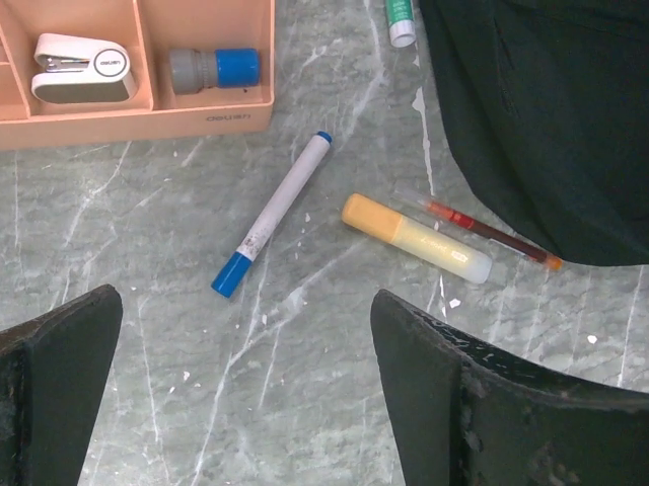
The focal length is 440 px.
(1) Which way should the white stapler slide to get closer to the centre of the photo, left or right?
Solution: Right
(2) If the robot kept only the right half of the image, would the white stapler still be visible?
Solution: No
